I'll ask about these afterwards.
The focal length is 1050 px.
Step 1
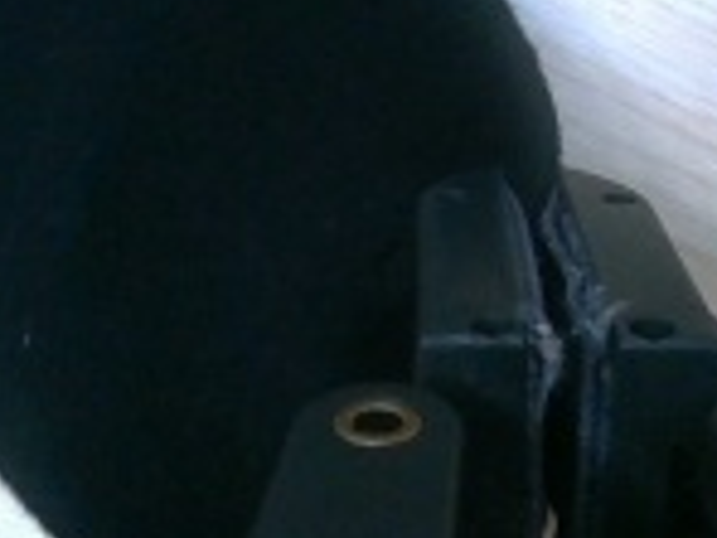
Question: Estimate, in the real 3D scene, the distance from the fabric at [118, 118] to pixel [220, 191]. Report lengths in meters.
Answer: About 0.016 metres apart.

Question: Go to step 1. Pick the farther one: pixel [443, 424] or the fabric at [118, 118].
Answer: Farther: the fabric at [118, 118]

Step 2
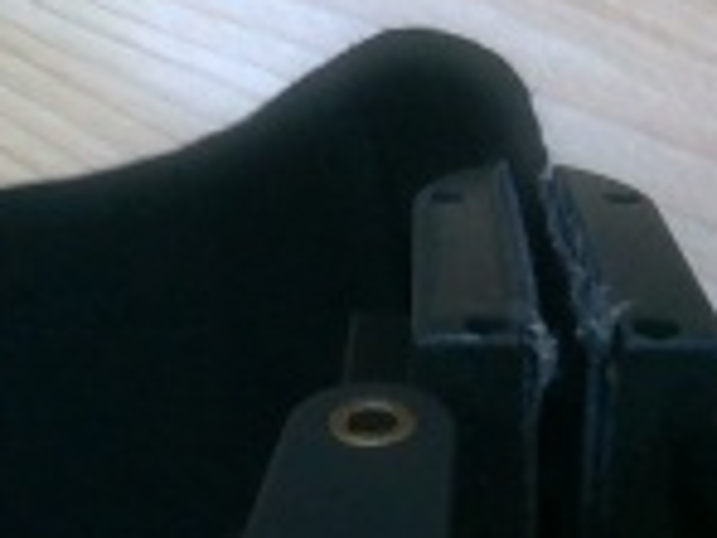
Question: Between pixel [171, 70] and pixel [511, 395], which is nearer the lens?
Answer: It looks like pixel [511, 395] is nearer.

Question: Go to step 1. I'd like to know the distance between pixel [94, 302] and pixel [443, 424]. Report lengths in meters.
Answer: Around 0.058 metres.

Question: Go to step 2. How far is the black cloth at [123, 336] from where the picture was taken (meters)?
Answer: Estimated at 0.163 metres.

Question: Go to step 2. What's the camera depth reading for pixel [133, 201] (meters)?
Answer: Roughly 0.169 metres.

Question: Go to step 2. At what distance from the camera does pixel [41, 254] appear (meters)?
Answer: Approximately 0.168 metres.

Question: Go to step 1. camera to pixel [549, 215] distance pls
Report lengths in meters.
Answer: Estimated at 0.099 metres.

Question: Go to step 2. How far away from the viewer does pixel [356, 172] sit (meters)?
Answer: About 0.164 metres from the camera.

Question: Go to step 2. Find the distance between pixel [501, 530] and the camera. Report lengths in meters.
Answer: I'd say 0.084 metres.

